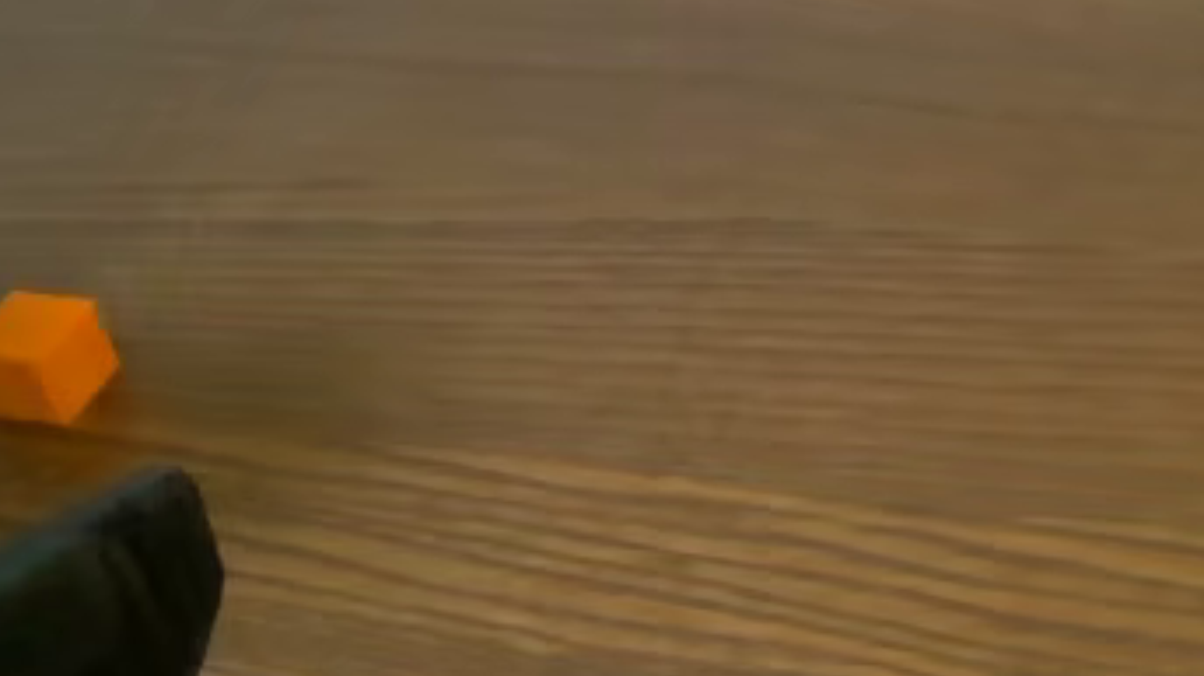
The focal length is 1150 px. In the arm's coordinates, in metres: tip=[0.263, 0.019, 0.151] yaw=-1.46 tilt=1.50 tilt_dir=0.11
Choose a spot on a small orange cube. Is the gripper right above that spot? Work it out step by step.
Small orange cube: at (36, 359)
Going straight down, the gripper lands: below the image
Error right in the image ≈ -0.205 m
Error up in the image ≈ 0.172 m
Image right, in the arm's axes = (cos(yaw), sin(yaw)) = (cos(-1.46), sin(-1.46)) = (0.111, -0.994)
Image up, in the arm's axes = (-sin(yaw), cos(yaw)) = (0.994, 0.111)
Move = error right × image right + error up × image up = -0.205 × (0.111, -0.994) + 0.172 × (0.994, 0.111) = (0.148, 0.223) m
New position = tip + move = (0.263, 0.019) + (0.148, 0.223) = (0.411, 0.242) m
Length of the move = √(0.148² + 0.223²) = 0.268 m
Lined up (within 0.02 m)? 0.268 ≥ 0.02, so no
